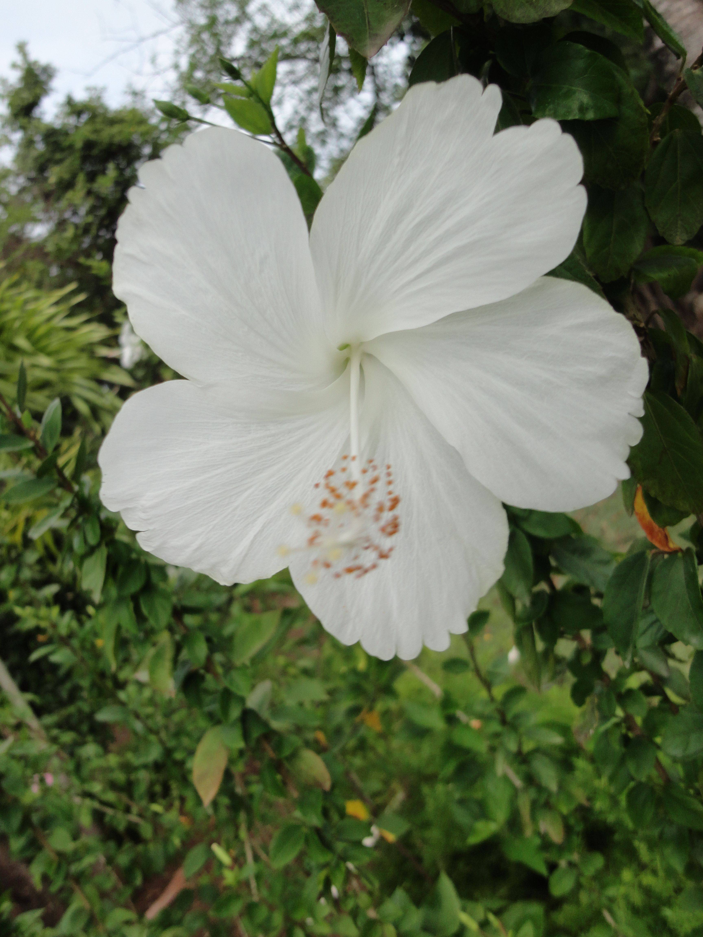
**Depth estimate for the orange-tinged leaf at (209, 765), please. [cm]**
33.3

